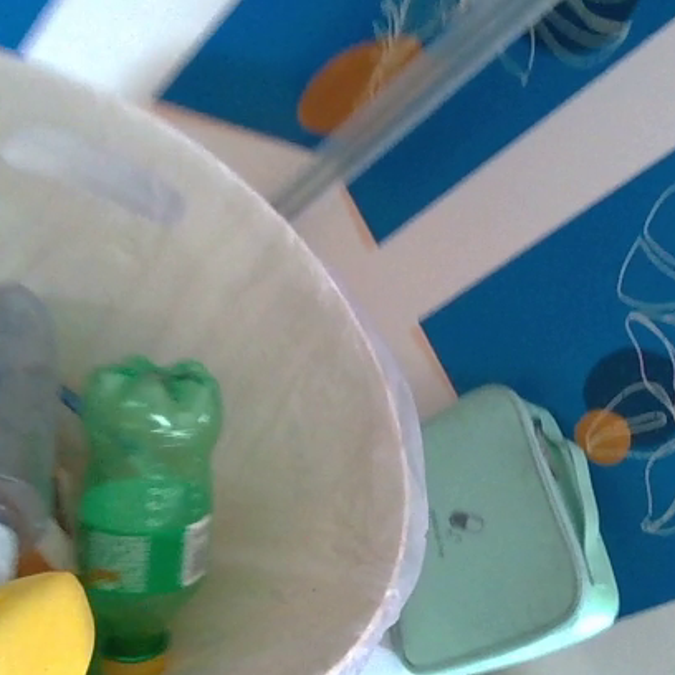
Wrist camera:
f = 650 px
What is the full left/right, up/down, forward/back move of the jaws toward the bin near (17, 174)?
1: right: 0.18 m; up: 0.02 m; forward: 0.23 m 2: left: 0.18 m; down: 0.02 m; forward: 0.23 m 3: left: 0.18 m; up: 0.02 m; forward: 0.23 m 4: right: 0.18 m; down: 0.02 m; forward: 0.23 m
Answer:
3: left: 0.18 m; up: 0.02 m; forward: 0.23 m
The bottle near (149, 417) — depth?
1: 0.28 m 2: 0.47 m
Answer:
1: 0.28 m
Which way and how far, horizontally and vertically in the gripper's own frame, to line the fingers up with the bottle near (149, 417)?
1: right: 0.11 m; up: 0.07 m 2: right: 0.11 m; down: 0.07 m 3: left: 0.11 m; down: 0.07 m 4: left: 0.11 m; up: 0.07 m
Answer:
3: left: 0.11 m; down: 0.07 m
